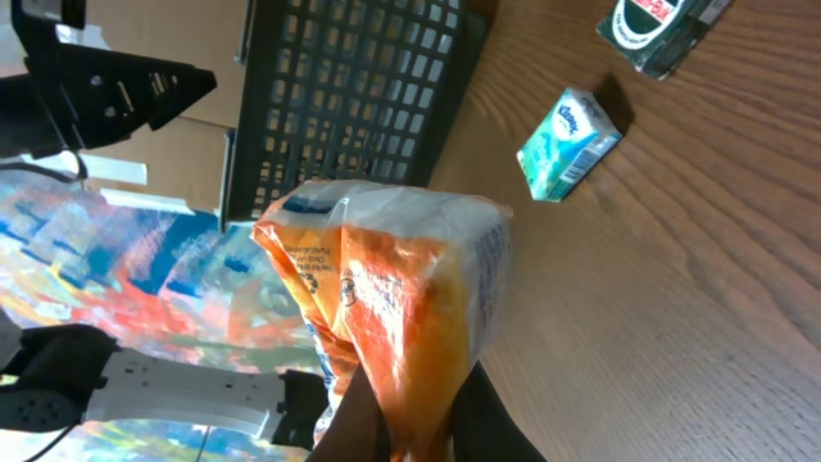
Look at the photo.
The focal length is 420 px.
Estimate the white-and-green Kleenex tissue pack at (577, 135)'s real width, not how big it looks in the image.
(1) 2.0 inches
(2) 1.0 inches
1
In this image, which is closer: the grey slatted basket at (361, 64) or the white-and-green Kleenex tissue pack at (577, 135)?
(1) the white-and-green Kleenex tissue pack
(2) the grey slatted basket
1
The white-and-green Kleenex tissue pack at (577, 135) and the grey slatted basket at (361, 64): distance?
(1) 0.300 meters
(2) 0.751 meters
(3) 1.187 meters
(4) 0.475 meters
1
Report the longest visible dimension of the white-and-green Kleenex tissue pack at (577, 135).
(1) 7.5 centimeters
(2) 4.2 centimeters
1
